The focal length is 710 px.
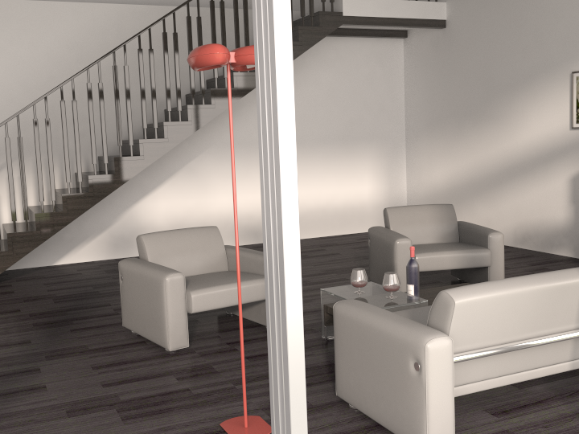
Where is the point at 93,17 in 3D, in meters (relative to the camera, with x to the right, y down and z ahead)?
(-2.26, -2.31, 8.27)

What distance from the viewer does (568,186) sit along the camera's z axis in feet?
24.4

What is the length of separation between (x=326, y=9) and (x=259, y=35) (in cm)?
704

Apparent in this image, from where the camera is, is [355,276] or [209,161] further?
[209,161]

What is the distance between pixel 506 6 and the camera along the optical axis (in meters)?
8.06

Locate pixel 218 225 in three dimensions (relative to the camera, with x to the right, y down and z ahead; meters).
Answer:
(-0.91, 0.11, 9.11)

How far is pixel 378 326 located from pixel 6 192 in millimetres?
6044

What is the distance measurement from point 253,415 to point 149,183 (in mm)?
5521

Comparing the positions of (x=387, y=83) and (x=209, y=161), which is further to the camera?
(x=387, y=83)

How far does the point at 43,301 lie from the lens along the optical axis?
6.40 m

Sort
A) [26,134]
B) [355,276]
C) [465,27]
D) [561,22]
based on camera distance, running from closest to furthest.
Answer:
[355,276], [561,22], [26,134], [465,27]

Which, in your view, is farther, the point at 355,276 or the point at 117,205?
the point at 117,205

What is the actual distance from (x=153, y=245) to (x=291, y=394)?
325cm

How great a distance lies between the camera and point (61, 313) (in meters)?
5.91

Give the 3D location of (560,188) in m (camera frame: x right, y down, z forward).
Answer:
(2.88, -0.30, 7.53)

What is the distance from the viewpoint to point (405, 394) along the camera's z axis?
306 cm

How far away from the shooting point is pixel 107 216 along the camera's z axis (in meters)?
8.53

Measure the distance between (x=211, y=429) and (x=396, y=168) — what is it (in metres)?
7.17

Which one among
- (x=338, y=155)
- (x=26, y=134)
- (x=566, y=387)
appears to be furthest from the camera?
(x=338, y=155)

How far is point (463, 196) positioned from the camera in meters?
9.05

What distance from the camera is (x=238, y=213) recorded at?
9203 mm

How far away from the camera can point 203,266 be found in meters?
5.37

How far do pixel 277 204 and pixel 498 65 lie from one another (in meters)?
6.85
